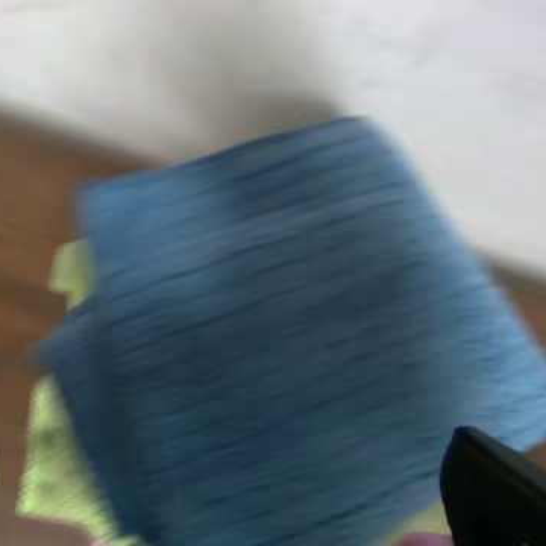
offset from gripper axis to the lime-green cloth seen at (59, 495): Left: 5.9 centimeters / down: 8.9 centimeters.
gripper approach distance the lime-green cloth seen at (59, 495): 6.3 centimeters.
